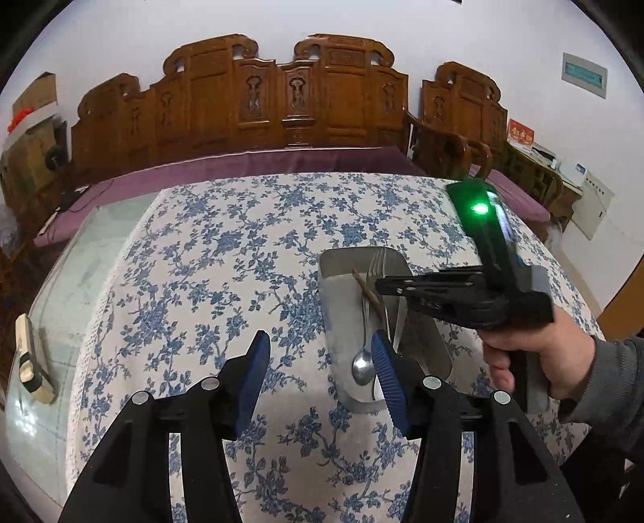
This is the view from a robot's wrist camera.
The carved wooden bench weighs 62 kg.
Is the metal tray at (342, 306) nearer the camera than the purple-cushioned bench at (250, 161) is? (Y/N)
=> Y
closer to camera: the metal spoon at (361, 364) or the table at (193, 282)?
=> The metal spoon sits closer.
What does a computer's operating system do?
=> It manages the computer's hardware and lets other programs run.
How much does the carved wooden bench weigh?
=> The carved wooden bench weighs 62 kg.
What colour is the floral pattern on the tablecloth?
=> The floral pattern is blue.
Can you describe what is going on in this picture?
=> A hand holds a black device with a lit indicator over a table with a floral cloth and a tray of cutlery, with carved wooden seating behind it and black gripper jaws in the foreground.
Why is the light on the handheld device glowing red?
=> The light on the handheld device is actually glowing green, not red.
